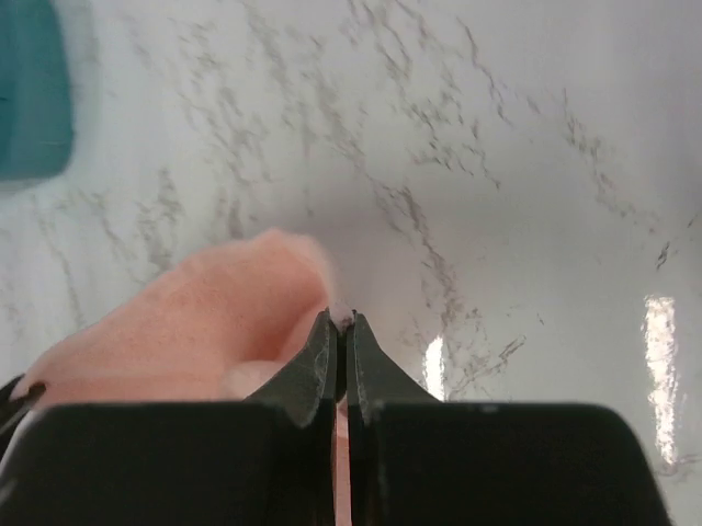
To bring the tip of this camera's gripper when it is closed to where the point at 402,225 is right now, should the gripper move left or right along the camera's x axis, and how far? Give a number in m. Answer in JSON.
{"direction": "right", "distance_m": 0.035}

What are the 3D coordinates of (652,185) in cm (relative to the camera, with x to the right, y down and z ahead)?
(14.4, -3.7, 20.1)

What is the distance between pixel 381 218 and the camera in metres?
0.274

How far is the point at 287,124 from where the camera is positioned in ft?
0.998

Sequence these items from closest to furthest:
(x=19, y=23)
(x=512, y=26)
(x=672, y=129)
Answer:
1. (x=672, y=129)
2. (x=512, y=26)
3. (x=19, y=23)

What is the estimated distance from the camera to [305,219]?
0.304 meters

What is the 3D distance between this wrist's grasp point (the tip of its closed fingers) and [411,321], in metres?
0.128

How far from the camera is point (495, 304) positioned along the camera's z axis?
242mm

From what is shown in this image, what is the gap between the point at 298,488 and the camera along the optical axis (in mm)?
54

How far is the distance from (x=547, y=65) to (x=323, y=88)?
13.9 cm

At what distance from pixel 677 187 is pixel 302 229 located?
0.707ft

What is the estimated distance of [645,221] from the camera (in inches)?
8.02

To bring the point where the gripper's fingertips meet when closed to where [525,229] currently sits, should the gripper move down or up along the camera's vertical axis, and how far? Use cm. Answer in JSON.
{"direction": "up", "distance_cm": 3.9}

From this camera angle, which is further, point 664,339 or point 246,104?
point 246,104

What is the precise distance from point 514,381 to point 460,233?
8.9 cm

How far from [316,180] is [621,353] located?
207mm

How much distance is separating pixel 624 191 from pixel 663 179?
0.052ft

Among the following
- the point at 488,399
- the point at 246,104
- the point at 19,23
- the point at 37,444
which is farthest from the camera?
the point at 19,23

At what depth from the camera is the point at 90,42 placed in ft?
1.355

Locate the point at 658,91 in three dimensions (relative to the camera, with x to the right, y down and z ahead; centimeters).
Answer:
(14.4, -8.0, 19.7)

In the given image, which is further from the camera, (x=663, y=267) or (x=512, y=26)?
(x=512, y=26)

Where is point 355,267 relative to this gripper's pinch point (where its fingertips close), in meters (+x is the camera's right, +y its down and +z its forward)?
(0.007, -0.018, 0.137)

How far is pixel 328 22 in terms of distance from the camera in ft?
0.921

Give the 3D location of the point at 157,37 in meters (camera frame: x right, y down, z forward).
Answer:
(-0.164, -0.194, 0.364)

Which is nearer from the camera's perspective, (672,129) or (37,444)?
(37,444)

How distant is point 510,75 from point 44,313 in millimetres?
552

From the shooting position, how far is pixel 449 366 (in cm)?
26.0
